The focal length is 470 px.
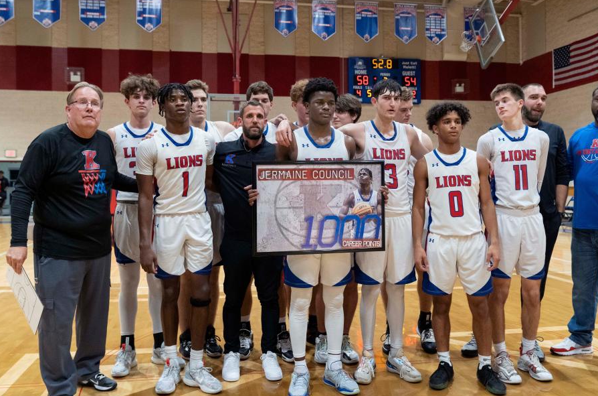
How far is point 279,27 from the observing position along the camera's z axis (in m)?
13.2

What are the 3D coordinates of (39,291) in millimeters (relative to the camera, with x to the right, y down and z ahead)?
(-1673, 600, 3039)

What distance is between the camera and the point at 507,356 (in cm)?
357

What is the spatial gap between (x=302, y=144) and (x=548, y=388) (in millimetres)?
2527

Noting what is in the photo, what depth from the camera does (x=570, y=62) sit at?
1477cm

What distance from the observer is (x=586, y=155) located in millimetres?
4036

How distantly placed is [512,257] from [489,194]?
558mm

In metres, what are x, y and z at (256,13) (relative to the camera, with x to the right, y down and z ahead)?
(-1.42, -6.16, 15.62)

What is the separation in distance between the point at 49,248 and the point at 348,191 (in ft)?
6.53

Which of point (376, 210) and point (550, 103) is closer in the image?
point (376, 210)

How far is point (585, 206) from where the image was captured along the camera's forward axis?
13.1 ft

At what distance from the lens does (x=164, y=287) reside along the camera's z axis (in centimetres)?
353

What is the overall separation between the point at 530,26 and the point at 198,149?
17017mm

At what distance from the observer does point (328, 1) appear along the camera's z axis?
43.6ft

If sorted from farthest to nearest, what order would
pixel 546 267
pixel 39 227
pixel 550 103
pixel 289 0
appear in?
pixel 550 103 → pixel 289 0 → pixel 546 267 → pixel 39 227

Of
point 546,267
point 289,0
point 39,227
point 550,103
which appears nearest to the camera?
point 39,227

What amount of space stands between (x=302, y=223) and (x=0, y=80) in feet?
50.3

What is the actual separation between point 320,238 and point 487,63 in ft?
42.2

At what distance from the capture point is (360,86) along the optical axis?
15925mm

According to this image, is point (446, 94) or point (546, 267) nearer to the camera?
point (546, 267)

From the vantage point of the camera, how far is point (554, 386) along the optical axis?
3.45 meters

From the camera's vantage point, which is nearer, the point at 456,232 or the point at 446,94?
the point at 456,232

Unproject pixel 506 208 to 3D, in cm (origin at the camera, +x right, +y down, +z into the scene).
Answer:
(164, 8, 367)
